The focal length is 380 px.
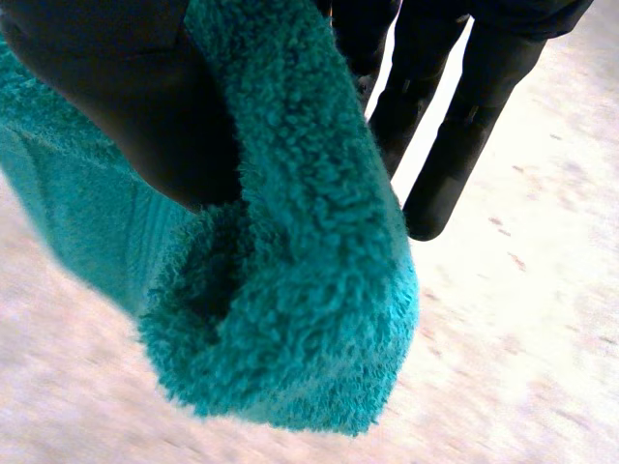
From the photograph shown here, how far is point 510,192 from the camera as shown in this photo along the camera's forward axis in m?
0.66

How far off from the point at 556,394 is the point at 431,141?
43.1 centimetres

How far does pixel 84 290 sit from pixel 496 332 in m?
0.56

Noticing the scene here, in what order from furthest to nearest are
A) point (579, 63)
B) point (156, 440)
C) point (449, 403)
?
point (579, 63) → point (449, 403) → point (156, 440)

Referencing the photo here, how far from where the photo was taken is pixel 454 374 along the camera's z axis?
0.52m

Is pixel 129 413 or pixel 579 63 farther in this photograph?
pixel 579 63

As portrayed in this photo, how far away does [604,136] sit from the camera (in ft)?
2.52

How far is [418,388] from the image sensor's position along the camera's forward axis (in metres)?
0.50

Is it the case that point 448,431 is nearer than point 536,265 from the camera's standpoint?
Yes

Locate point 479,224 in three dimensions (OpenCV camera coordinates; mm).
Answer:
(282, -7, 620)

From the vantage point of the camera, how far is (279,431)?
45.2 centimetres

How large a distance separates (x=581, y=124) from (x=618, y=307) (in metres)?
0.38

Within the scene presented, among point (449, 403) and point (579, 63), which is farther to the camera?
point (579, 63)

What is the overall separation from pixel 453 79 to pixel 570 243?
36.5 cm

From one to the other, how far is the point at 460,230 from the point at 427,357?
0.21 metres

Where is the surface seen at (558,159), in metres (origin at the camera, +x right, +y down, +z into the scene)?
(0.479, -0.131, 0.716)

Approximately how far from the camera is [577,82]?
0.81 m

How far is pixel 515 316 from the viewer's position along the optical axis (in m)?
0.57

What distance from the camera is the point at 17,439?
1.317 feet

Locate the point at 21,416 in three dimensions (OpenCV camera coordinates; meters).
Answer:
(-0.308, 0.203, 0.409)

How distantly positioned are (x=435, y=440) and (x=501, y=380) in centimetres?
13.1

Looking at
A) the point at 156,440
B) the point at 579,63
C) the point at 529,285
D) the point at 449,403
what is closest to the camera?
the point at 156,440

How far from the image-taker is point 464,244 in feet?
1.97
